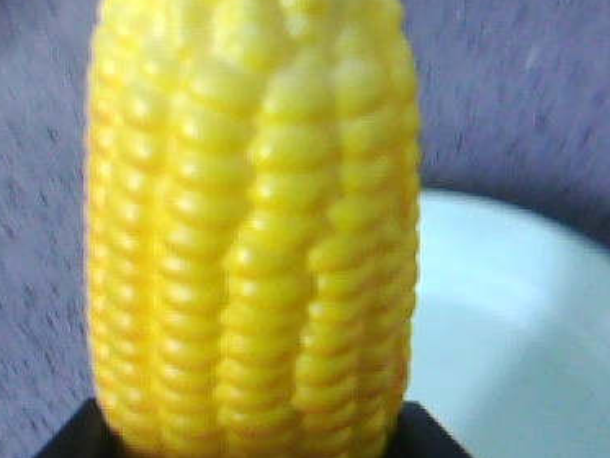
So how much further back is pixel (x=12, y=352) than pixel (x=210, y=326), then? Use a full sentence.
The depth of pixel (x=12, y=352) exceeds that of pixel (x=210, y=326) by 218 millimetres.
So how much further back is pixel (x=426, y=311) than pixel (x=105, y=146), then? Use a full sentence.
The depth of pixel (x=426, y=311) exceeds that of pixel (x=105, y=146) by 158 millimetres.
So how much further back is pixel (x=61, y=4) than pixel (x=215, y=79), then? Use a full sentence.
The depth of pixel (x=61, y=4) exceeds that of pixel (x=215, y=79) by 259 millimetres.
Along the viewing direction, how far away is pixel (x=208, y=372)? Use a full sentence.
The depth of pixel (x=208, y=372) is 87 millimetres.
